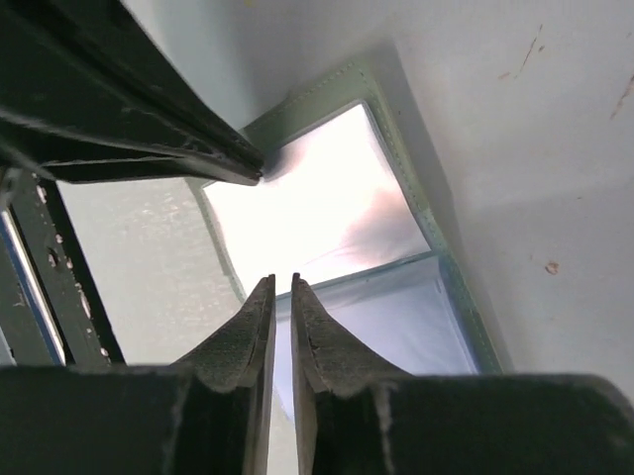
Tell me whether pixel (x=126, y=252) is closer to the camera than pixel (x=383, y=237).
No
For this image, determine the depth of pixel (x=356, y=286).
17.5 centimeters
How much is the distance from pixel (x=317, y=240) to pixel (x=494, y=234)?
6.9 centimeters
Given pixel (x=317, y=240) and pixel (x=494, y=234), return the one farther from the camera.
Pixel (x=317, y=240)
